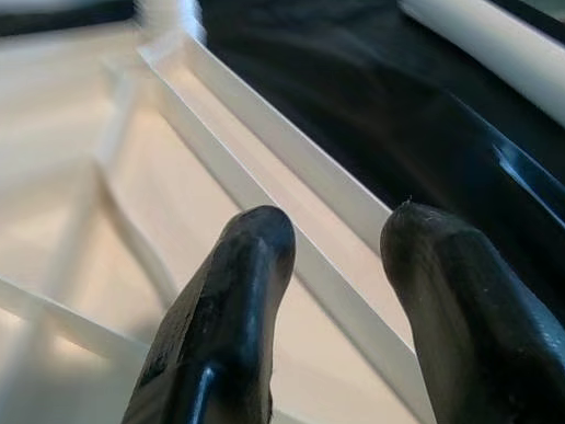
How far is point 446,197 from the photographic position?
0.948ft

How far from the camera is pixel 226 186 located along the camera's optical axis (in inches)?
10.30

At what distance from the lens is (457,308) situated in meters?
0.065

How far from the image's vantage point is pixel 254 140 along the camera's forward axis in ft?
0.943

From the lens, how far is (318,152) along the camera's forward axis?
0.839 feet

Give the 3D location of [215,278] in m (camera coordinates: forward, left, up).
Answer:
(0.071, 0.010, -0.010)

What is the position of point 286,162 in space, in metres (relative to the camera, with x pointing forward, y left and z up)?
(0.273, -0.003, 0.030)

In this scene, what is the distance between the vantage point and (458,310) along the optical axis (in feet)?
0.213

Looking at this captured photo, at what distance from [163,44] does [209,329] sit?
31.6 centimetres

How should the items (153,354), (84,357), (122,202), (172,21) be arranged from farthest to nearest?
(172,21) > (122,202) > (84,357) > (153,354)

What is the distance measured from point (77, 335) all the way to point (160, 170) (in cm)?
11.0

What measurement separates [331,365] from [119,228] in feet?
0.403

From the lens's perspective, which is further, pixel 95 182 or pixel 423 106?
pixel 423 106

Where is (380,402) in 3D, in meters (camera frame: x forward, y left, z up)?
(0.176, -0.039, -0.075)

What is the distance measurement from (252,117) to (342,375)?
173mm

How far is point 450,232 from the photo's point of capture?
0.246ft

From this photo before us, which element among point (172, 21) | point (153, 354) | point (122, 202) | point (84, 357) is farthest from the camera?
point (172, 21)

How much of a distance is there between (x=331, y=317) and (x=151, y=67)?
0.231 meters

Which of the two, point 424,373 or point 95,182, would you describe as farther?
point 95,182

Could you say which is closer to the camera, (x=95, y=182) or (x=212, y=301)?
(x=212, y=301)

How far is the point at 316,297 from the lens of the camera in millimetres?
209

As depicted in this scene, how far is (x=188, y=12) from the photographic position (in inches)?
13.26
